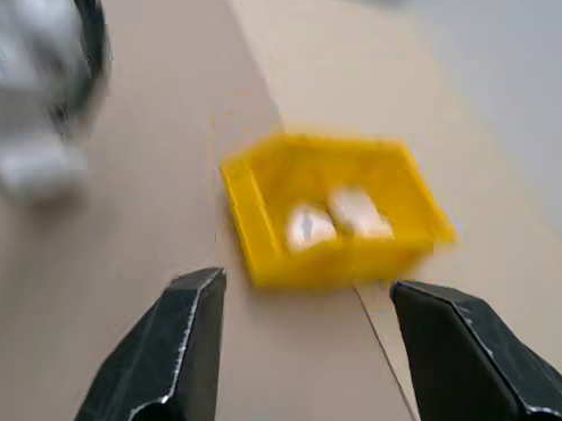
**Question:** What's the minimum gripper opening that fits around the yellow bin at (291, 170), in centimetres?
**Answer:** 12 cm

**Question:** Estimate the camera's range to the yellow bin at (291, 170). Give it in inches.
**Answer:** 15 in

